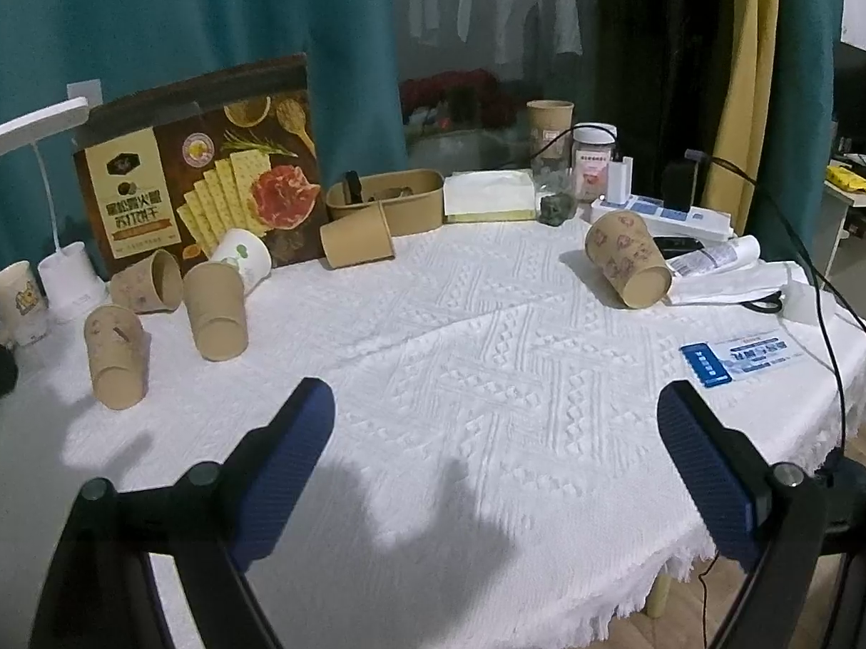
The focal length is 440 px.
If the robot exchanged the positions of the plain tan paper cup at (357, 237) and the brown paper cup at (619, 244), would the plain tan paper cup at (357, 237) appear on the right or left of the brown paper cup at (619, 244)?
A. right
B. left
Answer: A
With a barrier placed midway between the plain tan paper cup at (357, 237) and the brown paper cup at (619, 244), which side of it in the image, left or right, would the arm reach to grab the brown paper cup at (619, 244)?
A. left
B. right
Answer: B
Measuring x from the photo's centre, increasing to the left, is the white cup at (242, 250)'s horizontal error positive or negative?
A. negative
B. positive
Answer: B
